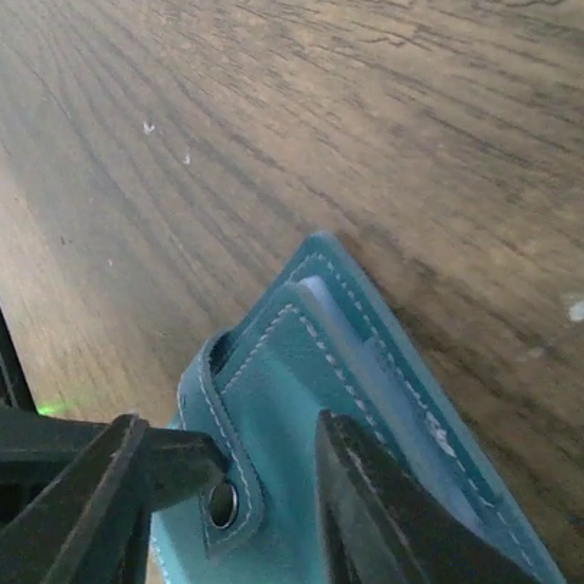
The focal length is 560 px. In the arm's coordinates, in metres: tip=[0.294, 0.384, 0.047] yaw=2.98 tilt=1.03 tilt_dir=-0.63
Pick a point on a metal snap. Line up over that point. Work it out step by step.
Metal snap: pixel (222, 499)
Going straight down, the gripper lands at: (308, 427)
Offset right in the image ≈ -0.022 m
Offset up in the image ≈ -0.022 m
Image right, in the arm's axes = (cos(yaw), sin(yaw)) = (cos(2.98), sin(2.98)) = (-0.987, 0.161)
Image up, in the arm's axes = (-sin(yaw), cos(yaw)) = (-0.161, -0.987)
Move = offset right × image right + offset up × image up = -0.022 × (-0.987, 0.161) + (-0.022) × (-0.161, -0.987) = (0.025, 0.018) m
New position = tip + move = (0.294, 0.384) + (0.025, 0.018) = (0.319, 0.402) m
Distance to move = √(0.025² + 0.018²) = 0.031 m
Lined up to begin with (within 0.02 m)? 0.031 ≥ 0.02, so no
